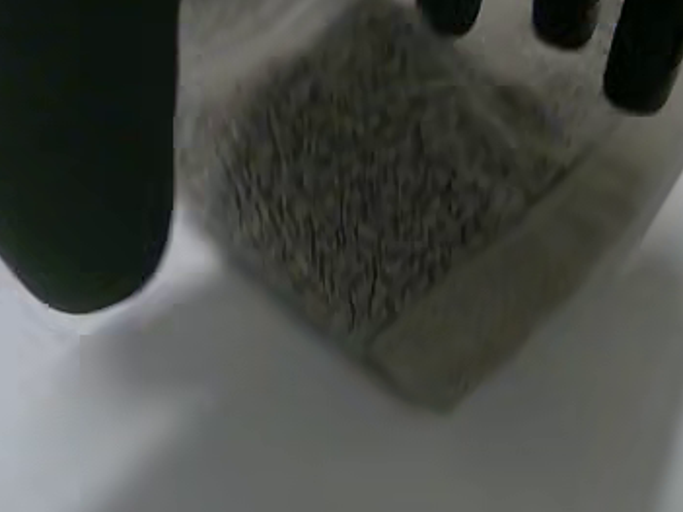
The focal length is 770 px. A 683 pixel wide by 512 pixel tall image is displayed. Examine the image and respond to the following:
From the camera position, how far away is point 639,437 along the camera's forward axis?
0.235 meters

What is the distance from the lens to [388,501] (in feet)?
0.704

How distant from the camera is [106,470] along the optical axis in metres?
0.211

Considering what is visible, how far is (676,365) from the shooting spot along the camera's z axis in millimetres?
253

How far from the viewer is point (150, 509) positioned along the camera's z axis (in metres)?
0.207

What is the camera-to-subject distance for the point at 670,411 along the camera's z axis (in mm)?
242

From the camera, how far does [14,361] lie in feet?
0.737

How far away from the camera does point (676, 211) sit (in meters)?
0.298
